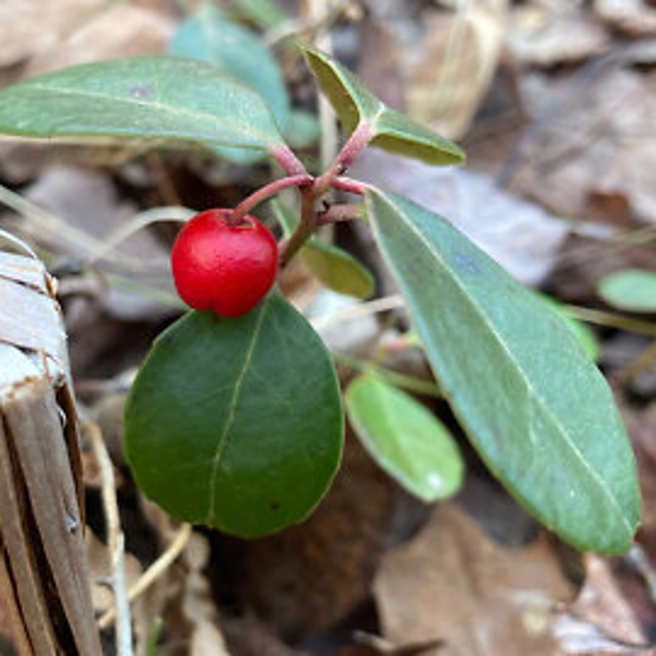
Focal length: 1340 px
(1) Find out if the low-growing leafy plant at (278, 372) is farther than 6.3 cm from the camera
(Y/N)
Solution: Y
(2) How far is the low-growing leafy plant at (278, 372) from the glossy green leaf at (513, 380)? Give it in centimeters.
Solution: 2.6
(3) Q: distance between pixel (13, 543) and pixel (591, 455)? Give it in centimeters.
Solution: 4.7
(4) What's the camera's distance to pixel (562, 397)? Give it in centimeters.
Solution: 10.7
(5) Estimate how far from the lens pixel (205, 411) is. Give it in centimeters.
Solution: 12.5
